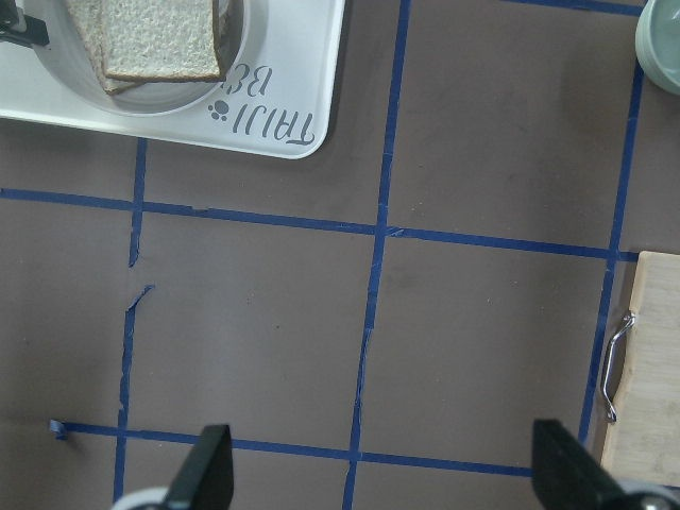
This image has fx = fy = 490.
> how far r the fingers from the bread at <156, 39>
39.1 cm.
